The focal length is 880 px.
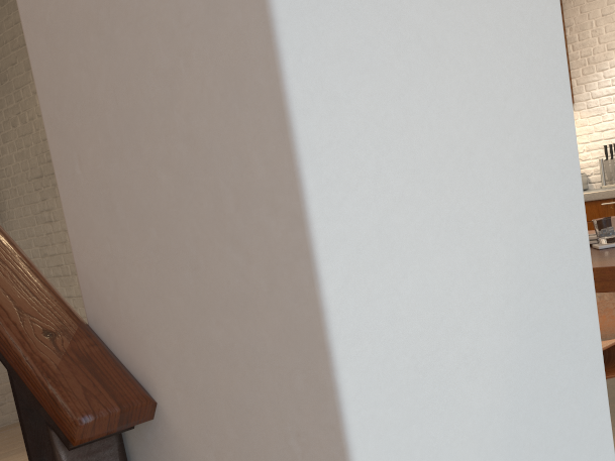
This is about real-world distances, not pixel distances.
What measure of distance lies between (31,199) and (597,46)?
5.00m

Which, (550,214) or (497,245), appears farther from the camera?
(550,214)

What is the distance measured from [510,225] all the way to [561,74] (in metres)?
0.21

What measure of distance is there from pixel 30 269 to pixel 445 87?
1.93 ft

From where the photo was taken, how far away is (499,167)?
0.96 m

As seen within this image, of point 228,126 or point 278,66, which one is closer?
point 278,66

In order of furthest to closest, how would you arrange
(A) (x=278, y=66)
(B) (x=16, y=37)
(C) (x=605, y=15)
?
(C) (x=605, y=15)
(B) (x=16, y=37)
(A) (x=278, y=66)

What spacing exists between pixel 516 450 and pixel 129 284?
47 cm

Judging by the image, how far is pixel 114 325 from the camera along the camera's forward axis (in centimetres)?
106

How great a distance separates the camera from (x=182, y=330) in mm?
948

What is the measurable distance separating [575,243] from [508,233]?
0.13 metres

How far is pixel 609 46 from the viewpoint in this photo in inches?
312

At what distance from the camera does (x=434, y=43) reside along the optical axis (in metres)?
0.90

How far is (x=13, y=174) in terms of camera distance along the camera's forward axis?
6334 millimetres

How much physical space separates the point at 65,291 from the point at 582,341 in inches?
213

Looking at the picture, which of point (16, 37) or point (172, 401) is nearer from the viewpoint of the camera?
point (172, 401)

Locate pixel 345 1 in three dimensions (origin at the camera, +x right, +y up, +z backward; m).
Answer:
(0.03, 0.20, -0.83)

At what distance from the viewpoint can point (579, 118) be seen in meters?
8.22

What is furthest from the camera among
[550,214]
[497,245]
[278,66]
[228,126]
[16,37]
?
[16,37]

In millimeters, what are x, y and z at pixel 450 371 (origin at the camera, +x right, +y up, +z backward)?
(145, -143, -880)

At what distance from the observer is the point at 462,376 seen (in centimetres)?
89

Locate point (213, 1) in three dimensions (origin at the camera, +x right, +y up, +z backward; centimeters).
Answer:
(-8, 20, -82)

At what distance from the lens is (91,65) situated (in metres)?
0.99
